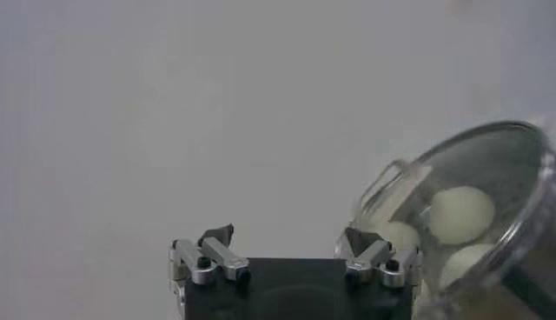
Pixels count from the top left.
Estimate the distance between the camera and the spot at pixel (x=148, y=247).
A. 1.006 m B. 0.662 m
Answer:
B.
Guess how far the spot at pixel (x=129, y=121) is from the lens.
A. 0.341 m B. 0.669 m
Answer:
B.
ok so the spot at pixel (x=259, y=16) and the spot at pixel (x=506, y=202), which one is further away from the camera in this shot
A. the spot at pixel (x=259, y=16) B. the spot at pixel (x=506, y=202)
Answer:
A.
Camera distance of the spot at pixel (x=275, y=190)?
A. 1.240 m B. 2.318 m C. 0.664 m D. 0.355 m
Answer:
C.
